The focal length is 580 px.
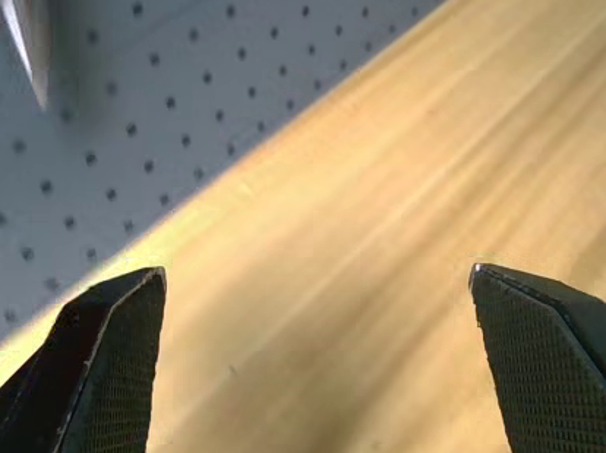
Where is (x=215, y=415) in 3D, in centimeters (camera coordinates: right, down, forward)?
(-3.7, 8.0, 23.8)

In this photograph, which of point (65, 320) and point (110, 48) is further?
point (110, 48)

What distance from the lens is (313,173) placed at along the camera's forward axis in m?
0.33

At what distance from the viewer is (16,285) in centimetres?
28.3

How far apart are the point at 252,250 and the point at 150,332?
0.655 feet

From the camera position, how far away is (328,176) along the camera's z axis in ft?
1.06

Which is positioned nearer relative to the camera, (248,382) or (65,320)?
(65,320)

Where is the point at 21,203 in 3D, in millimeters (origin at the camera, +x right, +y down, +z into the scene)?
(-134, -11, 265)

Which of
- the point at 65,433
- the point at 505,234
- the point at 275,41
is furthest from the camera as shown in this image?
the point at 275,41

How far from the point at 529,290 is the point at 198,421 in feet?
0.60

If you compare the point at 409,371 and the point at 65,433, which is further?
the point at 409,371

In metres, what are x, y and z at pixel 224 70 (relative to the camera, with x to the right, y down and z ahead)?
(-0.044, -0.088, 0.322)

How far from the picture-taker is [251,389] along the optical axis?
24.4 centimetres

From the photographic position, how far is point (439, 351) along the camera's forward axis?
0.24 meters

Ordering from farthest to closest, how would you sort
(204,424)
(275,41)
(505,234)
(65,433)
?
(275,41) > (505,234) > (204,424) > (65,433)

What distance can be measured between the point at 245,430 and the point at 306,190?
0.450 feet

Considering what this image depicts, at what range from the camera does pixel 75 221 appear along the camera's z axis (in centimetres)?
29.2

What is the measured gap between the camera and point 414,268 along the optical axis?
27.4 cm

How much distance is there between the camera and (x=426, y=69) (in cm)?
37.5

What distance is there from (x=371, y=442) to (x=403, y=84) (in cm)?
23.0

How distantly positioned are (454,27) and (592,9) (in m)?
0.09

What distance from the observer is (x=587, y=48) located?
0.36 m

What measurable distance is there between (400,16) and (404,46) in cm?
3.3
